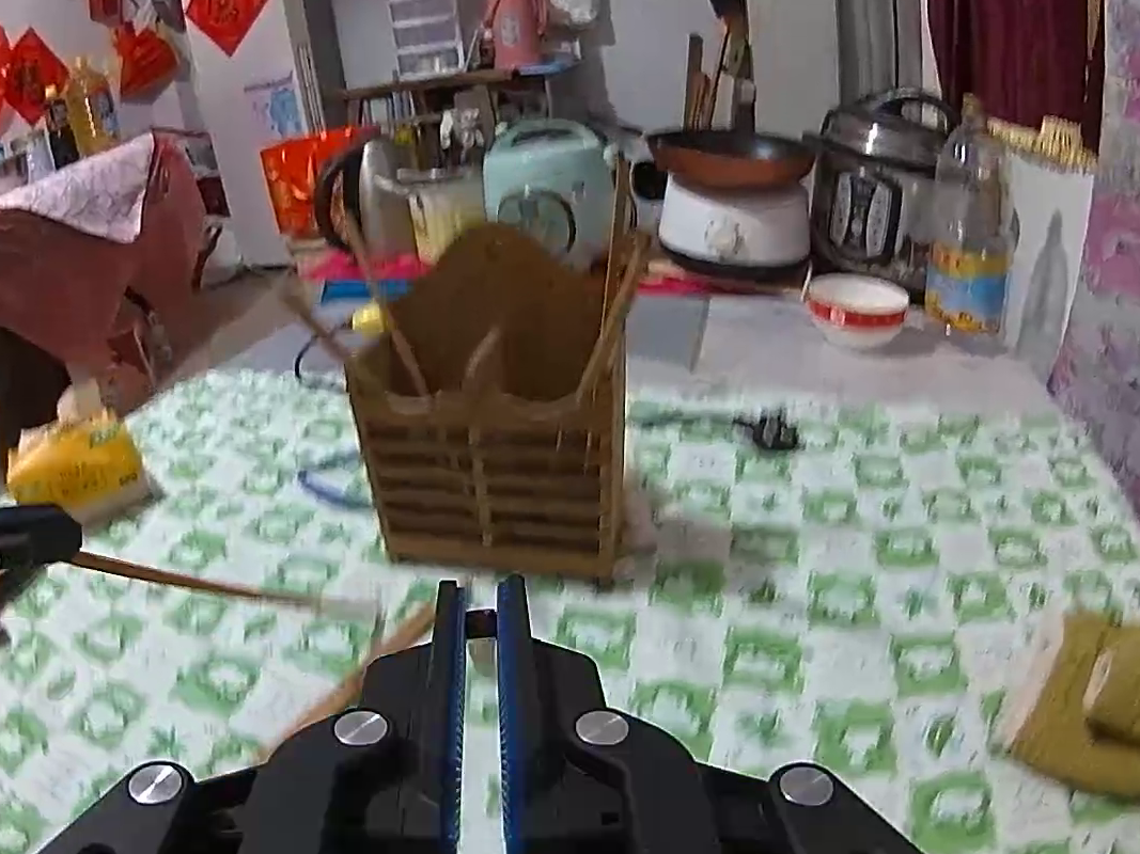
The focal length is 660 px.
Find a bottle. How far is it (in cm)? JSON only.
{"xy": [971, 238], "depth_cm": 56.0}
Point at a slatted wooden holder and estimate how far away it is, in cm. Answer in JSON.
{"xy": [496, 469], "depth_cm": 35.3}
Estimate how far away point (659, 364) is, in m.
0.655
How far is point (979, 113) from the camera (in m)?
0.500
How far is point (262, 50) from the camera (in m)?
2.099
